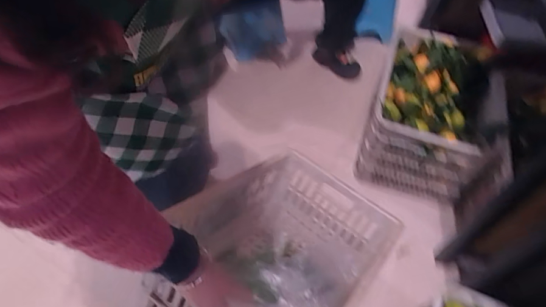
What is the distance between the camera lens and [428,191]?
1197 mm

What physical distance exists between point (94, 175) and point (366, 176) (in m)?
1.043

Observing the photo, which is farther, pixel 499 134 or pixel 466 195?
pixel 466 195

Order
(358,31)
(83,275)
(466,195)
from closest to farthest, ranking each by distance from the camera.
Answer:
(83,275) → (466,195) → (358,31)

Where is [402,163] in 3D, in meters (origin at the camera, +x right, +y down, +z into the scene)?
(0.398, 0.032, 1.146)

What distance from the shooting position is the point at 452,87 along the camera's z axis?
3.986ft

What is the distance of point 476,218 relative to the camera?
1.078 m

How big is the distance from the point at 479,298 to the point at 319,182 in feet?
1.380

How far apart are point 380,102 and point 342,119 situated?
400mm

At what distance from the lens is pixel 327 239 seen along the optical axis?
1.038 meters

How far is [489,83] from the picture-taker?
1.195 m

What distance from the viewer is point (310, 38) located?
159.6 centimetres

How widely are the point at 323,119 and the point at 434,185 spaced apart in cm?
49.6

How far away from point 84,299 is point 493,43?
1582 mm

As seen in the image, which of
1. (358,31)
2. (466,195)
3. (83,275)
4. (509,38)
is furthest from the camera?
(358,31)

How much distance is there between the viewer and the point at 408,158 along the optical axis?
1.123m

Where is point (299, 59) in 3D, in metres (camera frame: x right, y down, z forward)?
(0.116, -0.411, 1.637)

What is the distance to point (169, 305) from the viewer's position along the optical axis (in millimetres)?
652

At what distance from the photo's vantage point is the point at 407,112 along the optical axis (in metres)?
1.139

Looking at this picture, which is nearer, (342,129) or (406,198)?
(406,198)

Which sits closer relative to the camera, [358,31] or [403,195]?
[403,195]

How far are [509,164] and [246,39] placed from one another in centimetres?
105.4

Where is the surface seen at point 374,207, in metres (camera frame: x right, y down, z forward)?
(0.236, 0.127, 0.869)
